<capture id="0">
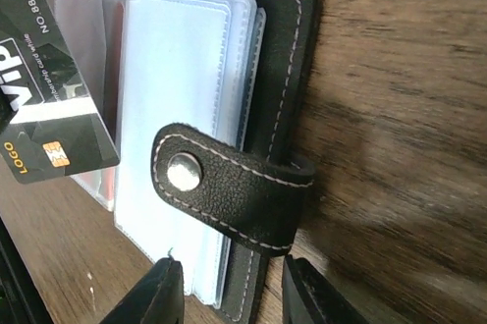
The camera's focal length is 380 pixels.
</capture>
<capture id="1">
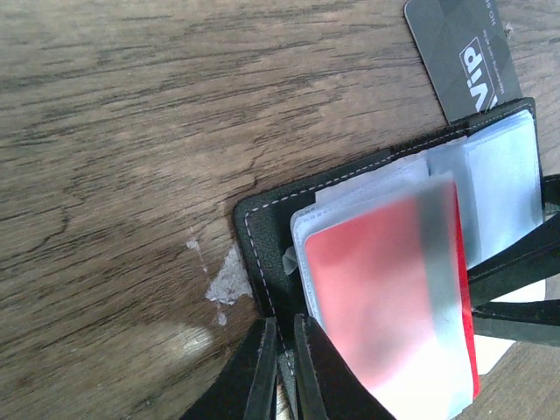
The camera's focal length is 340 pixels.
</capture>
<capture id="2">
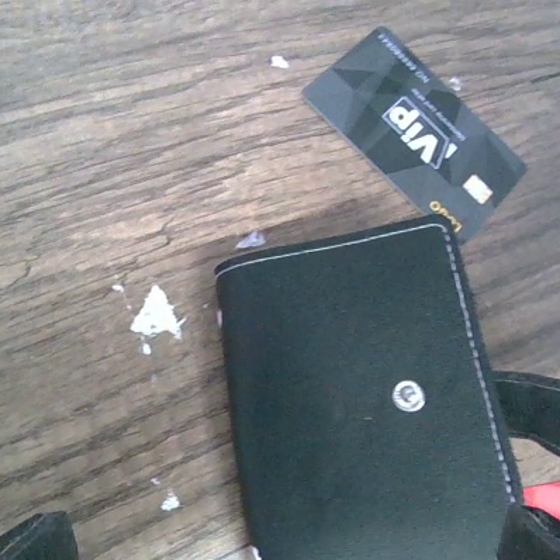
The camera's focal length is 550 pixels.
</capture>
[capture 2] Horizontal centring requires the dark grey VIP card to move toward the left.
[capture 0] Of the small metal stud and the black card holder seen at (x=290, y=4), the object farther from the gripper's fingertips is the black card holder.
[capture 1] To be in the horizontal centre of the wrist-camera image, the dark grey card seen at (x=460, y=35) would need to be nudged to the left.
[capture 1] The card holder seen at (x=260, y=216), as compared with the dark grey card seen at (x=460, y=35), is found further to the left in the image.
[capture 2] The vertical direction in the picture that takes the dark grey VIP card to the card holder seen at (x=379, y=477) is down.
